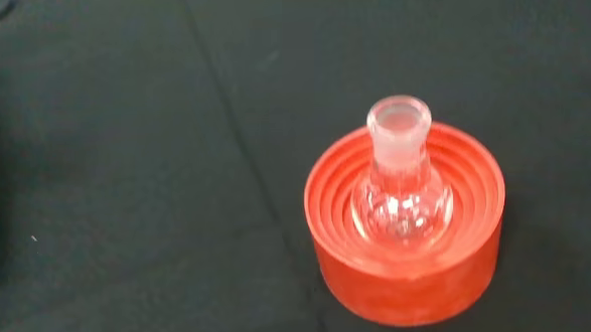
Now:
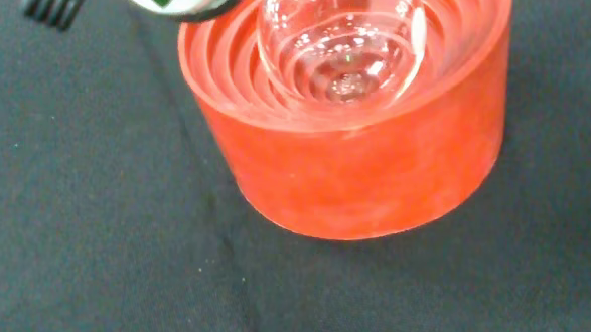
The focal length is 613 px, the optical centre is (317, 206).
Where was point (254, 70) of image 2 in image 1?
[344, 212]
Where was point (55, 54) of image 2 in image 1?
[187, 167]
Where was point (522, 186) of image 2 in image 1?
[506, 297]
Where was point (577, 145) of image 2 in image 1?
[541, 271]
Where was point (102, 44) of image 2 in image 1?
[220, 162]
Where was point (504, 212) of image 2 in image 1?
[495, 314]
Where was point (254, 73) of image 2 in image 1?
[344, 215]
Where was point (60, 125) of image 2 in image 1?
[199, 225]
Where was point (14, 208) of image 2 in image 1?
[176, 286]
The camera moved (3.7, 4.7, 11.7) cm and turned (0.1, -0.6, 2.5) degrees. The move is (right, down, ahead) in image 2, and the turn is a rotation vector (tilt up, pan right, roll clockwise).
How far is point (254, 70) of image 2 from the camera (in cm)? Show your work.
Match in image 1: (344, 212)
Lens distortion: small
With the camera's turn undone = (344, 212) rotated by (-0.1, 0.6, -2.5) degrees = (351, 212)
Parallax in y = 212 − 70 = 142 px
Pixels from centre = 212 − 206 = 6 px
Depth = (focal length × move down − pixels from centre × move ahead) / parallax = (613 × 4.7 − 6 × 11.7) / 142 = (2881.1 − 70.2) / 142 = 2810.9 / 142 = 19.8 cm
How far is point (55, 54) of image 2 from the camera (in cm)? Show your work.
Match in image 1: (187, 167)
Lens distortion: small
With the camera's turn undone = (187, 167) rotated by (-0.1, 0.6, -2.5) degrees = (192, 174)
Parallax in x = 192 − 55 = 137 px
Pixels from centre = 192 − 317 = -125 px
Depth = (focal length × move right − pixels from centre × move ahead) / parallax = (613 × 3.7 − (-125) × 11.7) / 137 = (2268.1 − (-1462.5)) / 137 = 3730.6 / 137 = 27.2 cm
